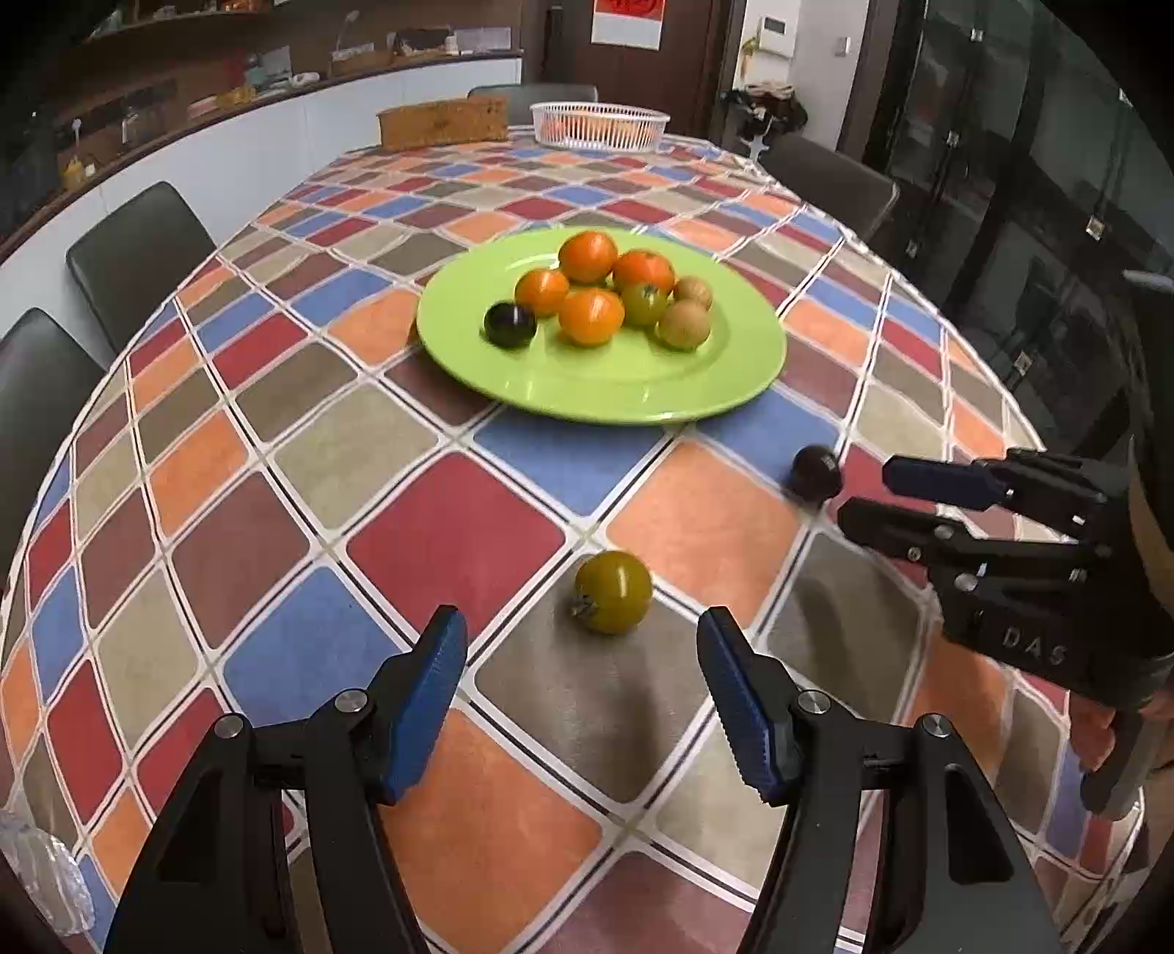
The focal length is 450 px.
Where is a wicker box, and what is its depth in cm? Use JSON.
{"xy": [445, 123], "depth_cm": 60.9}
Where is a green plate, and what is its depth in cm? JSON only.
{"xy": [602, 382], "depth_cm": 21.6}
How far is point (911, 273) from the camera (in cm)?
118.6
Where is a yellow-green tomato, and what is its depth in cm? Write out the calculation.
Pixel: (613, 591)
Endpoints: (608, 636), (617, 549)
Apparent span = sqrt((617 - 608)^2 + (636 - 549)^2) = 87 px
True span: about 2.8 cm
Depth = focal length * true span / apparent span = 450 * 2.8 / 87 = 14.5 cm
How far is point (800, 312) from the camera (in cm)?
30.5
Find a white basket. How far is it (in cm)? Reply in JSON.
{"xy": [599, 125], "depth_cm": 59.1}
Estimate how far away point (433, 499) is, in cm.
18.2
